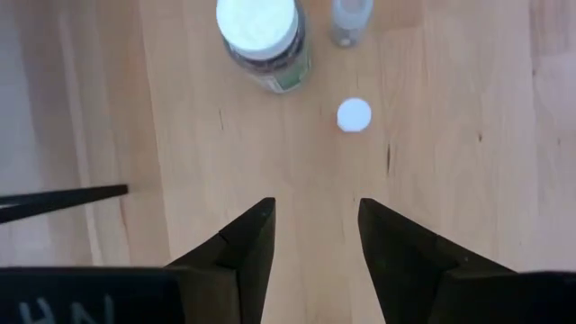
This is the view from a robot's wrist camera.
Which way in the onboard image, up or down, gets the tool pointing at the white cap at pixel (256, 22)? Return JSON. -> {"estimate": "up"}
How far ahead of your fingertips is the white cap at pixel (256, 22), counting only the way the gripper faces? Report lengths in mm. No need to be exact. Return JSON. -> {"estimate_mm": 101}
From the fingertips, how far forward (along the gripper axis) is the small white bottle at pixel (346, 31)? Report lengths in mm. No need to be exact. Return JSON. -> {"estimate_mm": 174}
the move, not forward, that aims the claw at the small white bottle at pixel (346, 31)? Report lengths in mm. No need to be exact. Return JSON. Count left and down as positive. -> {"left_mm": -37, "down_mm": -78}
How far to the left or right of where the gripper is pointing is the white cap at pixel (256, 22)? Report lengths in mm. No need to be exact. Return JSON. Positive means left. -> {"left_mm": 31}
